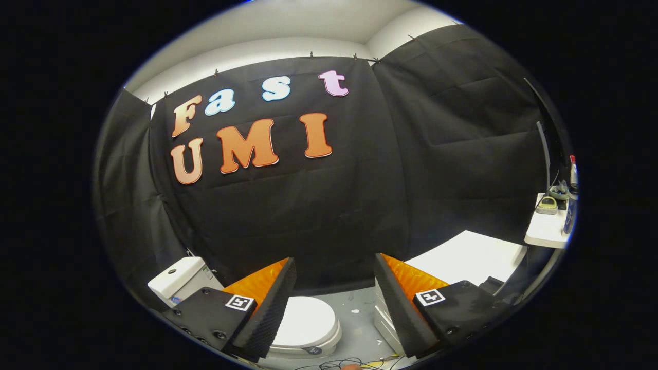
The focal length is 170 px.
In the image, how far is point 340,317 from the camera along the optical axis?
0.838 metres

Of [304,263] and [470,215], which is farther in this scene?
[304,263]

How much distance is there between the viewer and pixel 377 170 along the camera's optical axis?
1.164m

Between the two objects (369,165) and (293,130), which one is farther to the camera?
(369,165)

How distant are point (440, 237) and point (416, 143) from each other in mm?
811

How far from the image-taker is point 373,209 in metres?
1.173

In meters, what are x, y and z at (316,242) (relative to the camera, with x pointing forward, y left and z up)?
(1.101, 0.110, -0.396)

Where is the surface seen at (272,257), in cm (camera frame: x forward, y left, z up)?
(105.8, 42.8, -53.7)

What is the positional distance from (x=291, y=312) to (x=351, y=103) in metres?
1.532

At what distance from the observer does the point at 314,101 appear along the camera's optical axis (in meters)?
1.034

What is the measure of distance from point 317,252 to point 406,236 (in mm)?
722

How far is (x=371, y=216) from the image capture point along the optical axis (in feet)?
3.845

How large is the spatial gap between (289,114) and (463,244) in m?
1.308

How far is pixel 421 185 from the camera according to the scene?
1108 mm

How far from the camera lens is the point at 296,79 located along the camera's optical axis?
0.981 m

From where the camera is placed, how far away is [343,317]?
837 mm

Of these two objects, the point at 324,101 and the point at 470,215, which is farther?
the point at 324,101

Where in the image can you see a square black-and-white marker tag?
[239, 301]
